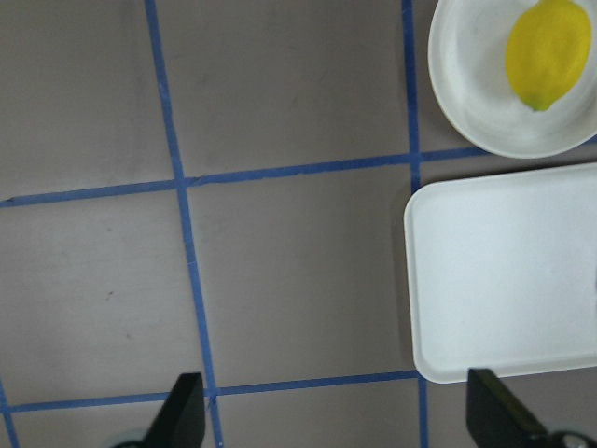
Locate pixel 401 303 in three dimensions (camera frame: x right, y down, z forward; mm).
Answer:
(109, 86, 470)

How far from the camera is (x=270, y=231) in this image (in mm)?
453

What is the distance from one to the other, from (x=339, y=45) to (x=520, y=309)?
0.335 metres

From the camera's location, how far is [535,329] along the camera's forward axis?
47.2 cm

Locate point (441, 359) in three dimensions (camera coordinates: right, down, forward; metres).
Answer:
(0.156, 0.150, 0.480)

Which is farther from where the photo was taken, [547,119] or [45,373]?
[45,373]

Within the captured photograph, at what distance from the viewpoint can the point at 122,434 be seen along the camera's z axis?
51.0 centimetres

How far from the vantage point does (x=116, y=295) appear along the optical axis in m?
0.471

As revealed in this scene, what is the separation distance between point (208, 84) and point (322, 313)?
0.263m

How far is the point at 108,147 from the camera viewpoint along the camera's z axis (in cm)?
43.4

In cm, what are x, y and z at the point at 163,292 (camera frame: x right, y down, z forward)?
(-14.8, 7.4, 46.9)

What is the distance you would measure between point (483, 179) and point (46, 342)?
0.503 m

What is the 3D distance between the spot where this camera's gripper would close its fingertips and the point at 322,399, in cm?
36.7

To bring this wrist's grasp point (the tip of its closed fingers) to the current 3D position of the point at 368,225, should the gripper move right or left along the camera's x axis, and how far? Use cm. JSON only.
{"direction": "right", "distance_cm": 5.9}

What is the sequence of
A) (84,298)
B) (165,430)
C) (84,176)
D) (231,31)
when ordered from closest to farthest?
(165,430) → (231,31) → (84,176) → (84,298)

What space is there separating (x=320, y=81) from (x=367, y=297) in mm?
228

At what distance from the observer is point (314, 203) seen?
44.6 cm

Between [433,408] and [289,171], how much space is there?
317 millimetres

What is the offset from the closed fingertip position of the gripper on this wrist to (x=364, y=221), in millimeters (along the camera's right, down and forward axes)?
(54, -60, 289)

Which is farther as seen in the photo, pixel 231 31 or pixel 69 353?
pixel 69 353

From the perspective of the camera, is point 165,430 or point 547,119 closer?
point 165,430

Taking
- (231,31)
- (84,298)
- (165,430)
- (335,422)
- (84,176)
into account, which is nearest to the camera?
(165,430)

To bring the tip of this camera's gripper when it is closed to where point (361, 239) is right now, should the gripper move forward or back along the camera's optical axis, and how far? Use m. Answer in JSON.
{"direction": "forward", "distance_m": 0.293}

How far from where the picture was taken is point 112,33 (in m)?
0.410

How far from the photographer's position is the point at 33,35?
1.347ft

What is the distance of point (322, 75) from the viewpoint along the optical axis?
417 mm

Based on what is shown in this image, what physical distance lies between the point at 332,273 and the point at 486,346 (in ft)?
0.624
